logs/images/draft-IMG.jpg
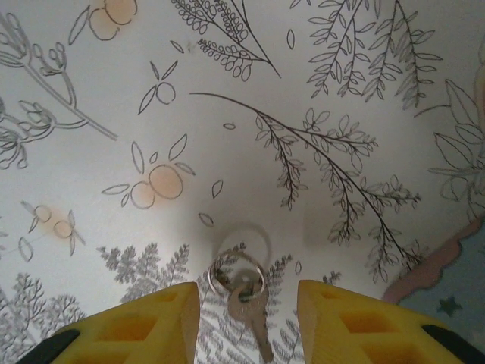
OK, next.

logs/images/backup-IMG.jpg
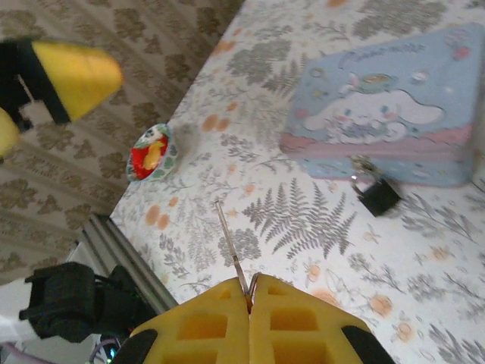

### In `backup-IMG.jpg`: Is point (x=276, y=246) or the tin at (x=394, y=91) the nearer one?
the tin at (x=394, y=91)

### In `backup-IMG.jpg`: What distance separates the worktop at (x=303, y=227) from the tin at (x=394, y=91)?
around 6.9 in

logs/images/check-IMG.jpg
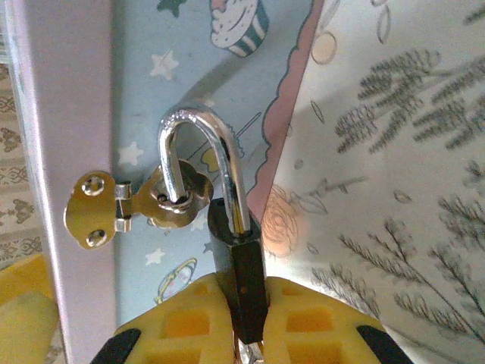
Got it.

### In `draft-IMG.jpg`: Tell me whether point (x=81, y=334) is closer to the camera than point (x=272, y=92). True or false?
true

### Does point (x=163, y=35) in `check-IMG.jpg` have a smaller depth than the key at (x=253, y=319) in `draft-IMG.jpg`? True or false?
true

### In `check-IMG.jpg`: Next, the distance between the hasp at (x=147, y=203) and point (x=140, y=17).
around 1.8 in

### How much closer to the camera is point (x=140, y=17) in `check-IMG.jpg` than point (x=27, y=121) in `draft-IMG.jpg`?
1.4 in

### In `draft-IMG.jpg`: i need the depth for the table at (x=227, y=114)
around 3.9 in

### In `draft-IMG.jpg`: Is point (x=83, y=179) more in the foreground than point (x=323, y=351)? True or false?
false

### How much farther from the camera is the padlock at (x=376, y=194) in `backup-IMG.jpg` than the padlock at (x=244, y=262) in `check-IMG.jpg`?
8.7 in

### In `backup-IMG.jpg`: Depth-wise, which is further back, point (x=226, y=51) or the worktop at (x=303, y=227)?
point (x=226, y=51)

